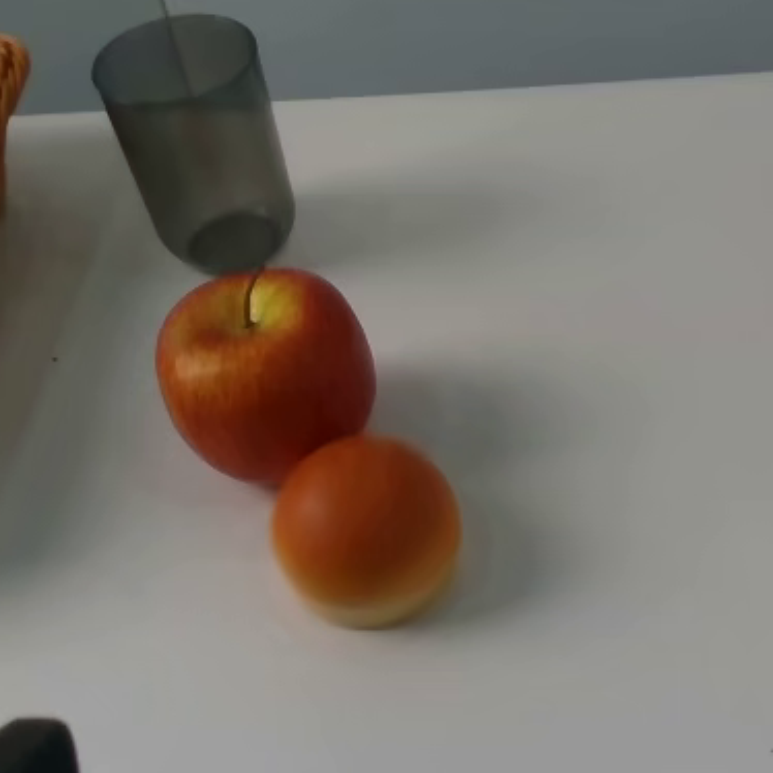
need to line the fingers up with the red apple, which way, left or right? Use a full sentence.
For alignment with the red apple, the direction of travel is left.
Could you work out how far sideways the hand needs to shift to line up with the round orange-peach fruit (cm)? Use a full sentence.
The left/right gap between the gripper fingers and the round orange-peach fruit measures 5.6 centimetres to the left.
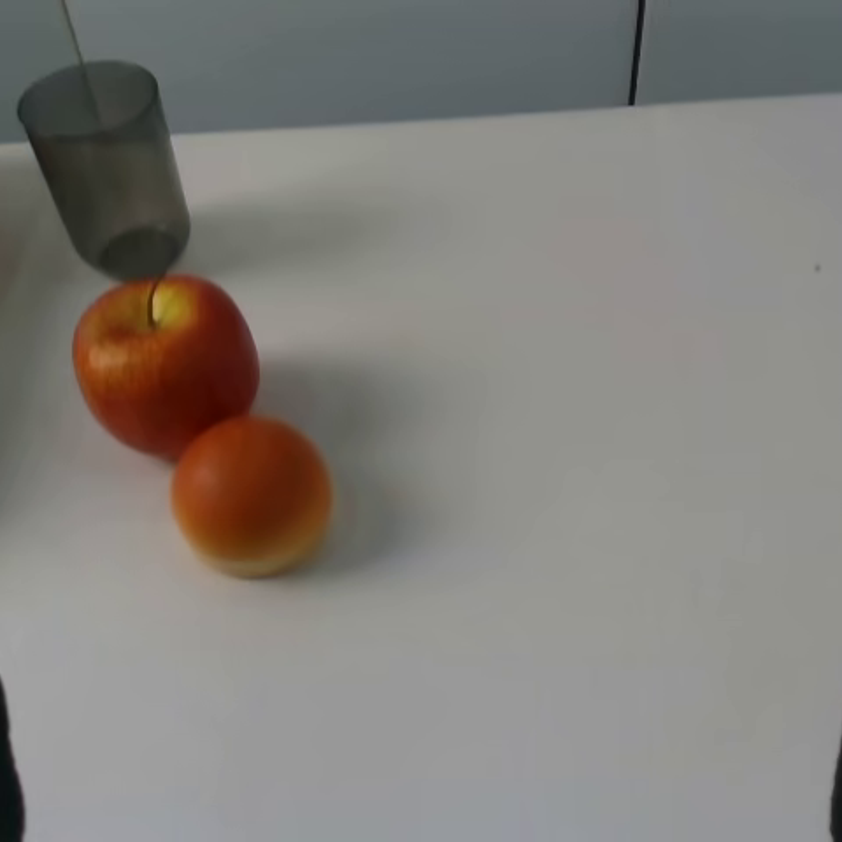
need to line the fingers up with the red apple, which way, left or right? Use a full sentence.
For alignment with the red apple, the direction of travel is left.
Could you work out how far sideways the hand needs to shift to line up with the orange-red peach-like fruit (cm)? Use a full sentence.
The left/right gap between the gripper fingers and the orange-red peach-like fruit measures 5.6 centimetres to the left.
